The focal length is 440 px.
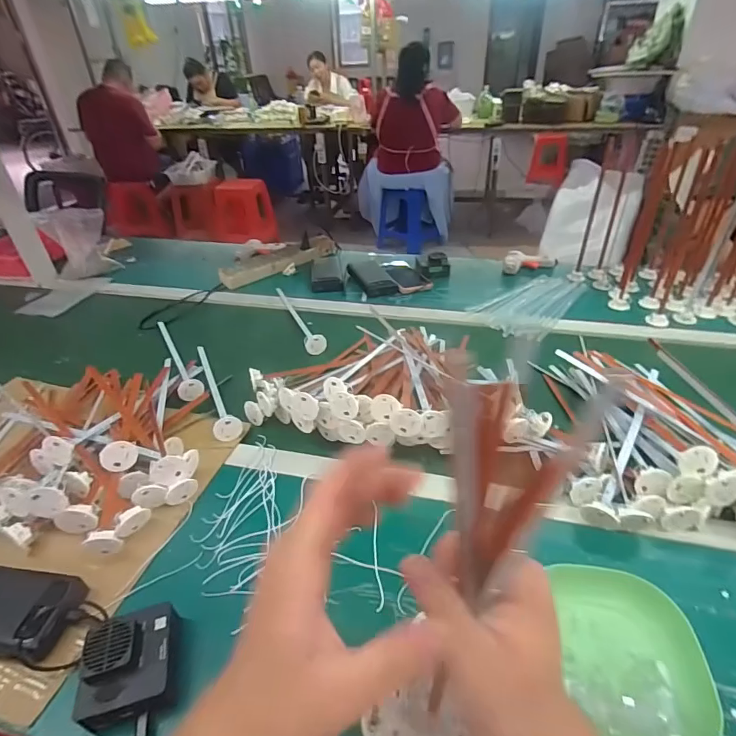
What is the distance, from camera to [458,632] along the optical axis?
0.692ft

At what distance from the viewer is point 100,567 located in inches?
18.81

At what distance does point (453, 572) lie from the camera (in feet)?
0.720

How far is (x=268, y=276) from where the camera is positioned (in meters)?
1.106

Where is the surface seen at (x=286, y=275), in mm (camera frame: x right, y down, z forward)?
(-209, -237, 1126)

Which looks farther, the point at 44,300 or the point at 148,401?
the point at 44,300

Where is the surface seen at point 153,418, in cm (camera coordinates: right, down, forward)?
(-30.8, 7.3, 63.0)

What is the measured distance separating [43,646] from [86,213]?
3.697ft

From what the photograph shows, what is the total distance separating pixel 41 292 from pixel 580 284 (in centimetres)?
132.6

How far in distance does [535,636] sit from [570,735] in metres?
0.044

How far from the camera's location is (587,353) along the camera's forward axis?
0.654 m

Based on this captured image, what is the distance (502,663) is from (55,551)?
0.512 meters

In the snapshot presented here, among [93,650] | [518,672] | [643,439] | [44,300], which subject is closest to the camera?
[518,672]

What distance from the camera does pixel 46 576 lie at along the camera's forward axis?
438 mm

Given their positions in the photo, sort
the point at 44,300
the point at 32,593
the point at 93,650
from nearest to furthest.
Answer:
the point at 93,650 → the point at 32,593 → the point at 44,300

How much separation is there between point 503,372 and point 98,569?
63.1cm

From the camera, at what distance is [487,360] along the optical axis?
782mm

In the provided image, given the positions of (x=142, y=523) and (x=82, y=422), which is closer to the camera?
(x=142, y=523)

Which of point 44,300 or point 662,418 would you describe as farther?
point 44,300

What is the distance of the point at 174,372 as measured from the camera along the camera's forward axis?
76.2cm

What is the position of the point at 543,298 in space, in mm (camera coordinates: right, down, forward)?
(373, -147, 931)

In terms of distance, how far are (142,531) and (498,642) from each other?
0.447 meters

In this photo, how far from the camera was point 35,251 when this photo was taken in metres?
1.149
